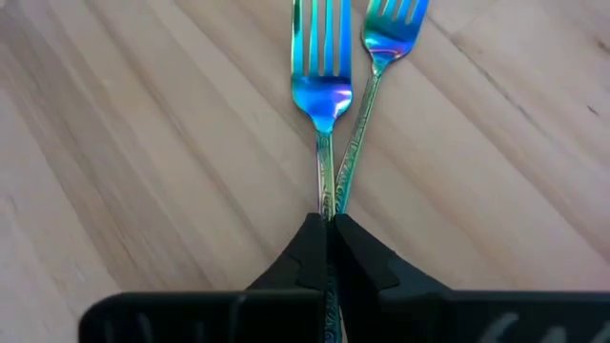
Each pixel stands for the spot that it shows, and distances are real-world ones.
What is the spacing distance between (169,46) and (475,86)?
0.13m

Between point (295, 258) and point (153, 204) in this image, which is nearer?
point (295, 258)

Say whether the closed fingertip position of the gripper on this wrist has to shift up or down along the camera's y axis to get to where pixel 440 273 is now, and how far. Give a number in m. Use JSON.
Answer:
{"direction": "down", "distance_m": 0.018}

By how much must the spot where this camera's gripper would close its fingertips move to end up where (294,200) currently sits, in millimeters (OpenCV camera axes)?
(-14, -8, 9)

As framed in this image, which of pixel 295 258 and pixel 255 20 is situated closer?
pixel 295 258

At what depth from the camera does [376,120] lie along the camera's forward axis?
0.407ft

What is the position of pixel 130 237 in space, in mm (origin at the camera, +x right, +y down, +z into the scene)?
(-66, 25, 117)

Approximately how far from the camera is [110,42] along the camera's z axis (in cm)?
13.6

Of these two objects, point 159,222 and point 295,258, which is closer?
point 295,258

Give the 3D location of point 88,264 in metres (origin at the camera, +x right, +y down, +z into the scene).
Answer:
(-0.081, 0.034, 0.116)

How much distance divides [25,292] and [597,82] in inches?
9.34

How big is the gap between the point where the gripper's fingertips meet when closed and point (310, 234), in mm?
25

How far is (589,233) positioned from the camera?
11.2 cm

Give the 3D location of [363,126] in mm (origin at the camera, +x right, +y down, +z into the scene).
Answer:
(24, -19, 122)

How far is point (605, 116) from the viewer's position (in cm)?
12.1

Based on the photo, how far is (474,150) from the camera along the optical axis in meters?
0.12

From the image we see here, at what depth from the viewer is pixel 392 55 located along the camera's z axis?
0.13 m

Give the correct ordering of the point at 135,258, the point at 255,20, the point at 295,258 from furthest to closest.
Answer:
the point at 255,20, the point at 135,258, the point at 295,258

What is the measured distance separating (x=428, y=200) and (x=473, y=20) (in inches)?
3.25

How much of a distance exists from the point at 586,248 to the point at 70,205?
195 millimetres

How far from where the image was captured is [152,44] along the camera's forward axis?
135mm

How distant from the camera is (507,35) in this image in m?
0.13

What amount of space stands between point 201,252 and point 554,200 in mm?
134

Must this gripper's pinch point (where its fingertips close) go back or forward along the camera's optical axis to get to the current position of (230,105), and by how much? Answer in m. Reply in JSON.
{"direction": "forward", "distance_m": 0.018}

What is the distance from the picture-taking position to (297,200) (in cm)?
11.8

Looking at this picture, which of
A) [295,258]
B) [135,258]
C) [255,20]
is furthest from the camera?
[255,20]

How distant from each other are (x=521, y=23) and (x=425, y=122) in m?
0.06
